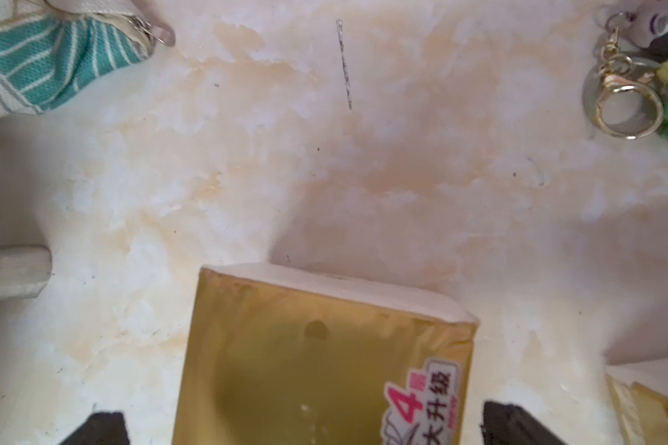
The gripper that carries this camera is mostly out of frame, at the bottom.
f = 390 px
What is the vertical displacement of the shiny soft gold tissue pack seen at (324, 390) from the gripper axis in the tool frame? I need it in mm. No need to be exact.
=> up by 1
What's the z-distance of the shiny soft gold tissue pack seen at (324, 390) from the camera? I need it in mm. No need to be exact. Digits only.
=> 107
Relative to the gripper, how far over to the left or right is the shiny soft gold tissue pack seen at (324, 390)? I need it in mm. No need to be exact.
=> right by 5
